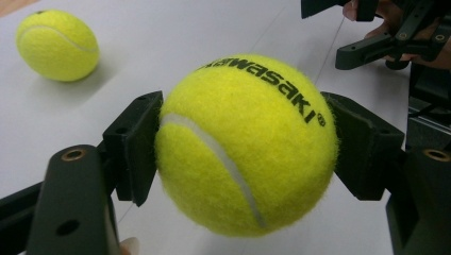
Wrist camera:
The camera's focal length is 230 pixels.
### Can I get the width of the fuzzy yellow-green tennis ball at (245, 143)?
About 0.055 m.

### What's the distance to the fuzzy yellow-green tennis ball at (245, 143) from the camera position?
About 0.055 m.

